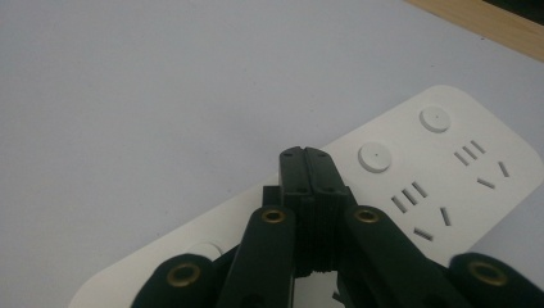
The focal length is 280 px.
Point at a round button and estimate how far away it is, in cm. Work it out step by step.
Location: (375, 155)
Edge pixels: (358, 157), (390, 157)
Apparent span = 390 - 358 = 32 px
True span: about 1.5 cm
Depth = focal length * true span / apparent span = 280 * 1.5 / 32 = 13.1 cm
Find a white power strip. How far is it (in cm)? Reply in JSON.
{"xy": [435, 163], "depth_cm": 12.5}
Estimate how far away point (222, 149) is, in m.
0.156
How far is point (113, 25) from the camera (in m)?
0.199
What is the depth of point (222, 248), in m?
0.100
